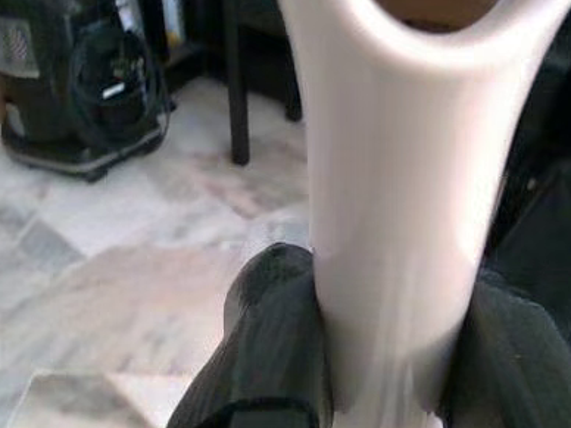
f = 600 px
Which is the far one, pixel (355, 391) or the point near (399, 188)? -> Pixel (355, 391) is more distant.
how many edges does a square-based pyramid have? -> A square-based pyramid has 8 edges.
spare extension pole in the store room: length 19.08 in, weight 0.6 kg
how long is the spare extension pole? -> 19.08 in
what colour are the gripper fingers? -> They're black or dark grey.
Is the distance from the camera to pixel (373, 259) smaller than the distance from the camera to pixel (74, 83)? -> Yes
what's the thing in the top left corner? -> It's a dark machine with a coiled black cable on its side.
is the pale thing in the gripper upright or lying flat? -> It's being held roughly upright.
